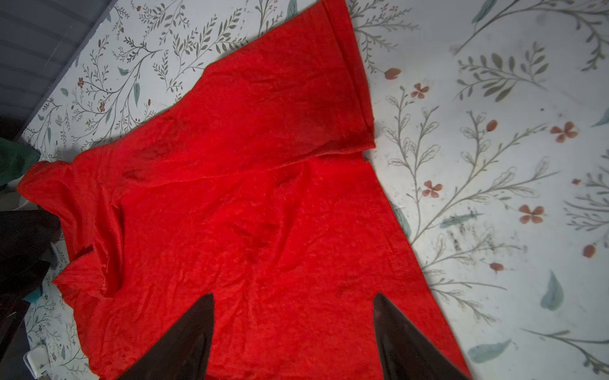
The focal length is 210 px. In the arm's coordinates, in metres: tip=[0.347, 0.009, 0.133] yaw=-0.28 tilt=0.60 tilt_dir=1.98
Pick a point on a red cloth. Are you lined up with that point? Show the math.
Red cloth: pixel (235, 203)
Going straight down, the gripper lands at: (341, 239)
Offset right in the picture ≈ -0.124 m
Offset up in the picture ≈ 0.028 m
Picture right, in the arm's axes = (cos(yaw), sin(yaw)) = (cos(-0.28), sin(-0.28)) = (0.961, -0.276)
Picture up, in the arm's axes = (-sin(yaw), cos(yaw)) = (0.276, 0.961)
Move = offset right * picture right + offset up * picture up = -0.124 * (0.961, -0.276) + 0.028 * (0.276, 0.961) = (-0.111, 0.061) m
New position = tip + move = (0.347, 0.009) + (-0.111, 0.061) = (0.236, 0.070) m
Length of the move = sqrt((-0.111)^2 + 0.061^2) = 0.127 m
Lined up (within 0.02 m)? 0.127 >= 0.02, so no
